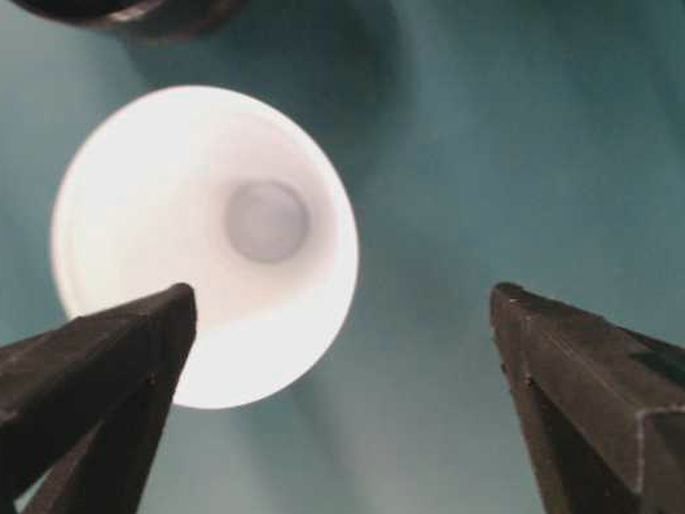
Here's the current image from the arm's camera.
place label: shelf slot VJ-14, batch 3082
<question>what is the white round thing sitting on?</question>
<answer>it's sitting on a teal surface.</answer>
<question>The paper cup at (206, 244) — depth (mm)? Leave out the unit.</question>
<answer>273</answer>
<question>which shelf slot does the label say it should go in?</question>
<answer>it should go in shelf slot VJ-14.</answer>
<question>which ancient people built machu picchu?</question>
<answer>the inca built machu picchu.</answer>
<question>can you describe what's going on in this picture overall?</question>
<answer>a round white cup or bowl is seen from above on a teal surface, with a greyish circle in the middle of it. two dark brownish gripper fingers reach in from the lower left and lower right, spread apart. part of a blurry dark object shows at the top left.</answer>
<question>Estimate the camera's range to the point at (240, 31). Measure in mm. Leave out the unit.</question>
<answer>272</answer>
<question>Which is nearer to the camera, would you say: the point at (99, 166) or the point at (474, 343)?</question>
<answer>point at (99, 166)</answer>
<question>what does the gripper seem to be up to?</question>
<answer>probably reaching for the white container</answer>
